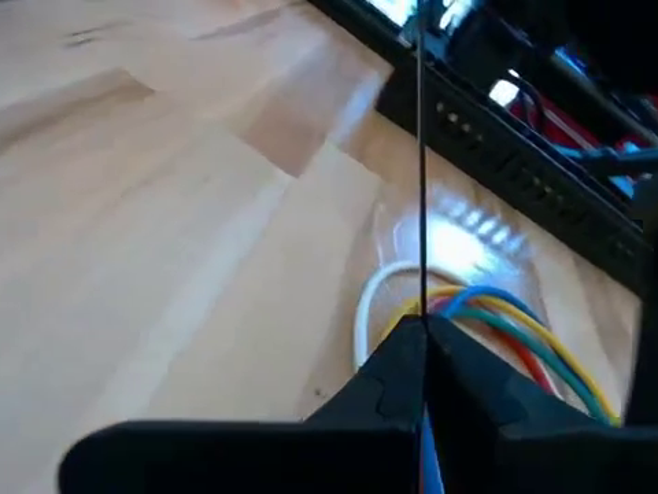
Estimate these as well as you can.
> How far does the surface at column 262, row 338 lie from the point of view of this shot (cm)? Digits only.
16.2
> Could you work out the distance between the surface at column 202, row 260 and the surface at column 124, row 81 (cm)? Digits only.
10.6
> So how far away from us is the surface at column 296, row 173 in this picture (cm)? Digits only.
23.9
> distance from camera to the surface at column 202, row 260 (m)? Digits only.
0.171
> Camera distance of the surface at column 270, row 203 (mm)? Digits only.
212
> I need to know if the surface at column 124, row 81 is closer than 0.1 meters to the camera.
no
